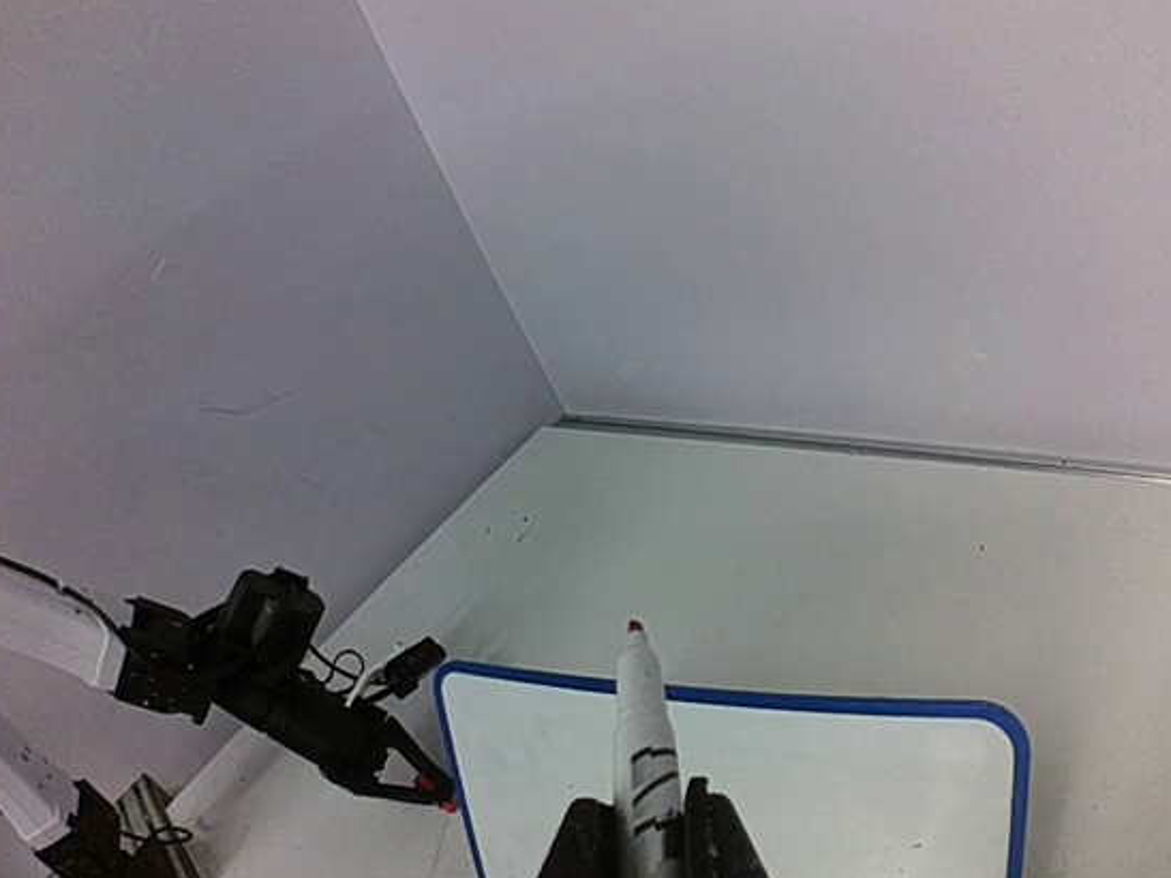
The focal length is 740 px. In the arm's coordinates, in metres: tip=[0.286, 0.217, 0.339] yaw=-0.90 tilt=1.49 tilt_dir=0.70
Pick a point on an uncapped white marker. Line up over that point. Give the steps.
Uncapped white marker: pixel (643, 767)
Where the gripper would land: (663, 826)
Offset right in the picture ≈ -0.001 m
Offset up in the picture ≈ 0.007 m
Picture right, in the arm's axes = (cos(yaw), sin(yaw)) = (cos(-0.90), sin(-0.90)) = (0.622, -0.783)
Picture up, in the arm's axes = (-sin(yaw), cos(yaw)) = (0.783, 0.622)
Move = offset right · picture right + offset up · picture up = -0.001 · (0.622, -0.783) + 0.007 · (0.783, 0.622) = (0.005, 0.005) m
Goal = tip + move = (0.286, 0.217) + (0.005, 0.005) = (0.291, 0.222) m
Length of the move = √(0.005² + 0.005²) = 0.007 m
Lined up to begin with (within 0.02 m)? 0.007 < 0.02, so yes
